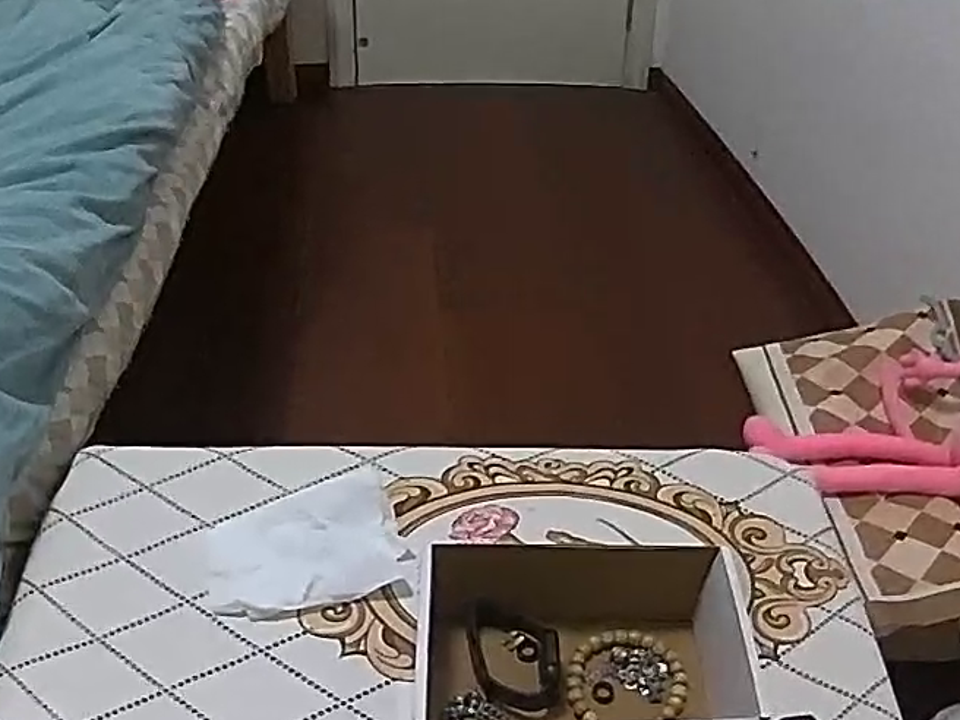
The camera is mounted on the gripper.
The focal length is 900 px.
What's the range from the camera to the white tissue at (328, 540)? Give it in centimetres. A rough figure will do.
59 cm
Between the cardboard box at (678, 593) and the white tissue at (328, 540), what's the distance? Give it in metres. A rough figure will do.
0.23 m
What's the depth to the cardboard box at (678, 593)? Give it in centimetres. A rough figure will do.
52 cm
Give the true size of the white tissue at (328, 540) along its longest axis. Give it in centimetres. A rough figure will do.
13 cm
